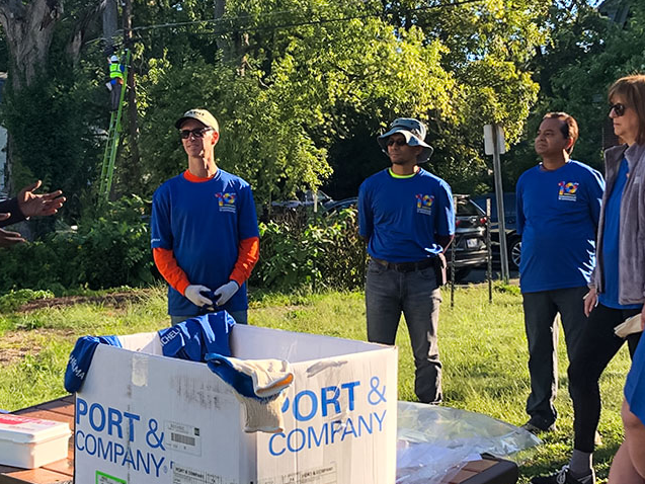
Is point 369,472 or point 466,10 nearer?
point 369,472

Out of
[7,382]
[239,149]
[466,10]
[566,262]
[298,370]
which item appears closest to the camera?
[298,370]

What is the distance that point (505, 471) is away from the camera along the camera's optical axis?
103 inches

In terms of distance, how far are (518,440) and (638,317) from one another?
11.0 ft

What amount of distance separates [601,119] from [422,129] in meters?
18.7

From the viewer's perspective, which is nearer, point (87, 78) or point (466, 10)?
point (466, 10)

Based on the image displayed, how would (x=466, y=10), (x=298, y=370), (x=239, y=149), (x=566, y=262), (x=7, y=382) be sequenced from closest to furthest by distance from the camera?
(x=298, y=370)
(x=566, y=262)
(x=7, y=382)
(x=239, y=149)
(x=466, y=10)

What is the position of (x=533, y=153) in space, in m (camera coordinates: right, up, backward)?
(7.38, 3.11, -30.36)

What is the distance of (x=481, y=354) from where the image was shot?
8.15 meters

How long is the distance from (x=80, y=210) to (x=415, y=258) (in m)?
21.9

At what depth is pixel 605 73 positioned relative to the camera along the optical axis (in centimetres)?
2313

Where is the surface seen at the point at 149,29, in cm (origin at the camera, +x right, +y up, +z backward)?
(-583, 719, -3055)

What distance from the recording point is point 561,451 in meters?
5.17

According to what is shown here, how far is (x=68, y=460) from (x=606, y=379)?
5208 millimetres

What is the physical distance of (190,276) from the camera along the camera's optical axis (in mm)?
4878

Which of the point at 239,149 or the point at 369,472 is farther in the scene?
the point at 239,149

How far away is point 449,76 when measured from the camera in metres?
22.0

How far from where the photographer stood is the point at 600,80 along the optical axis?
2339 centimetres

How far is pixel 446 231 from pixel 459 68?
767 inches

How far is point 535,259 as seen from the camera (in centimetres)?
534

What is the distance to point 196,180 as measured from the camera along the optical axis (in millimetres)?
4943

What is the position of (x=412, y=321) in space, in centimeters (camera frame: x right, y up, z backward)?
(60, -53, -584)

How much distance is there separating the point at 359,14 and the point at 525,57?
8.42 metres
